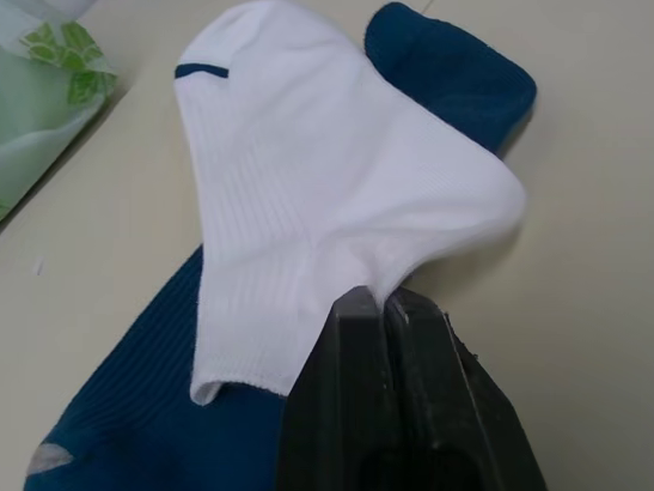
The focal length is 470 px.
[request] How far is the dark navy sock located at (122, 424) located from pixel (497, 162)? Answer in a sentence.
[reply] Taking depth into account, the dark navy sock located at (122, 424) and pixel (497, 162) are 12.3 centimetres apart.
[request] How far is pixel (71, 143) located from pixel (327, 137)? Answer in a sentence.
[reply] Taking depth into account, pixel (71, 143) and pixel (327, 137) are 20.5 centimetres apart.
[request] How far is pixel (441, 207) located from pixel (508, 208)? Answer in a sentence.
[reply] Taking depth into account, pixel (441, 207) and pixel (508, 208) are 1.6 centimetres apart.
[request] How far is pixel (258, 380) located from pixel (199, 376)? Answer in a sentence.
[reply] Taking depth into account, pixel (258, 380) and pixel (199, 376) are 1.8 centimetres apart.
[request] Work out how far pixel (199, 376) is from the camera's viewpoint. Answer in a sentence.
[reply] Pixel (199, 376) sits 12.2 centimetres from the camera.
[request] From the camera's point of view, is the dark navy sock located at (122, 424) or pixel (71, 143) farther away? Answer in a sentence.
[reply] Comparing pixel (71, 143) with the dark navy sock located at (122, 424), the object at greater depth is pixel (71, 143).
